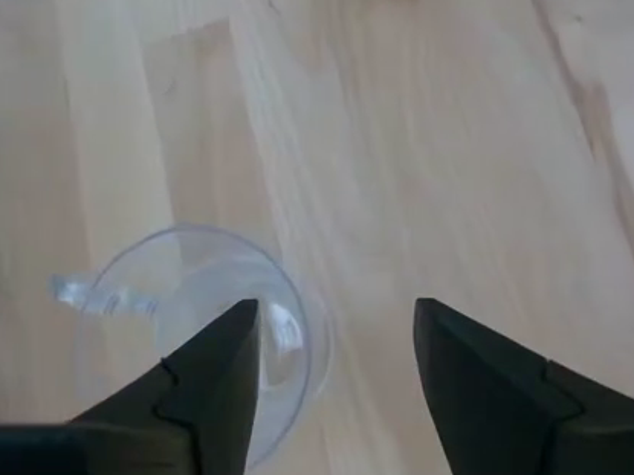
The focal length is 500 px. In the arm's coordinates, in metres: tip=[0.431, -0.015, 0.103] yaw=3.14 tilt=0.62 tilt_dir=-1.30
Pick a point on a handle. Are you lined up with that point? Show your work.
Handle: pixel (78, 294)
Where the gripper would land if lowered straight down: (367, 343)
Error right in the image ≈ -0.140 m
Error up in the image ≈ 0.025 m
Image right, in the arm's axes = (cos(yaw), sin(yaw)) = (cos(3.14), sin(3.14)) = (-1.000, 0.002)
Image up, in the arm's axes = (-sin(yaw), cos(yaw)) = (-0.002, -1.000)
Move = error right * image right + error up * image up = -0.140 * (-1.000, 0.002) + 0.025 * (-0.002, -1.000) = (0.140, -0.025) m
Target = tip + move = (0.431, -0.015) + (0.140, -0.025) = (0.571, -0.040) m
Distance to move = sqrt(0.140^2 + (-0.025)^2) = 0.142 m
Lined up (within 0.02 m)? 0.142 >= 0.02, so no
